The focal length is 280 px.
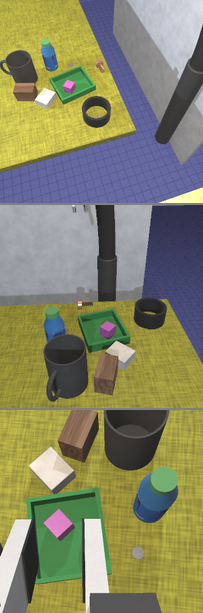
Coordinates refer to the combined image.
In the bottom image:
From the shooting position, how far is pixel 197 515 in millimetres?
443

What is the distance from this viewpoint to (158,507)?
0.356 m

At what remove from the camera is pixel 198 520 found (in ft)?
1.447

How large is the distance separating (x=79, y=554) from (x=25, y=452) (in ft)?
0.648

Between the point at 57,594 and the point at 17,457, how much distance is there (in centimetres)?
23.5

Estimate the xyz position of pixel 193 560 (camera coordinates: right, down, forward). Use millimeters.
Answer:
(133, 72, 427)

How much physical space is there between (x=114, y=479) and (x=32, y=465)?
13.2cm

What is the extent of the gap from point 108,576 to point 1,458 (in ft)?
0.866

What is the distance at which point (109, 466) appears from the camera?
0.466 m

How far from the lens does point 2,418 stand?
0.493m

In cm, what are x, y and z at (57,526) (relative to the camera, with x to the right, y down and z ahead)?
(-6.4, 2.2, 40.8)

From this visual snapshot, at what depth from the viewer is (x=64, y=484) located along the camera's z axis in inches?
17.63

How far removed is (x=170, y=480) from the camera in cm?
32.6

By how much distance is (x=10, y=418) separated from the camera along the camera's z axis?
49.3cm
